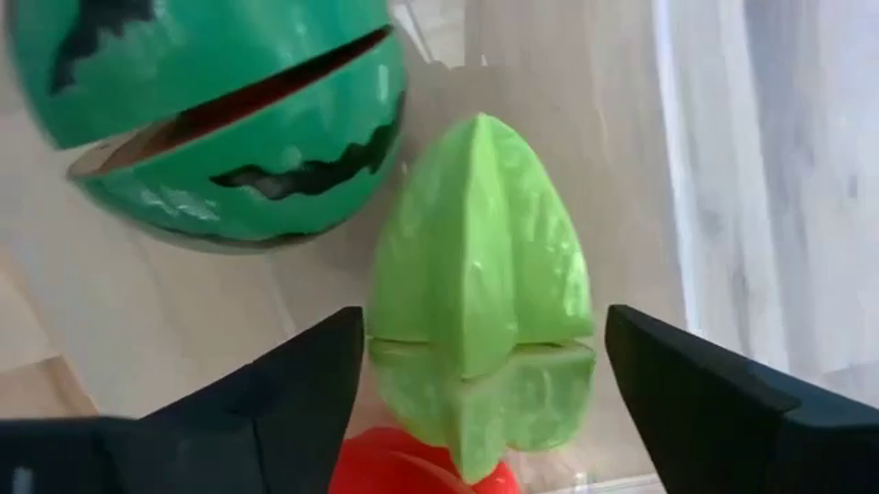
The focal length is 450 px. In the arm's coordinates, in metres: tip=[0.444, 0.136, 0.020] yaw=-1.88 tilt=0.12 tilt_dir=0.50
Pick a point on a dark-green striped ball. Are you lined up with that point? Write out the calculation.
Dark-green striped ball: at (206, 124)
Spot straight below the gripper: (490, 326)
Gap right in the picture ≈ -0.041 m
Gap up in the picture ≈ 0.048 m
Picture right, in the arm's axes = (cos(yaw), sin(yaw)) = (cos(-1.88), sin(-1.88)) = (-0.304, -0.953)
Picture up, in the arm's axes = (-sin(yaw), cos(yaw)) = (0.953, -0.304)
Move = gap right × picture right + gap up × picture up = -0.041 × (-0.304, -0.953) + 0.048 × (0.953, -0.304) = (0.058, 0.024) m
Goal = tip + move = (0.444, 0.136) + (0.058, 0.024) = (0.502, 0.160) m
Distance to move = √(0.058² + 0.024²) = 0.063 m
Lined up (within 0.02 m)? 0.063 ≥ 0.02, so no
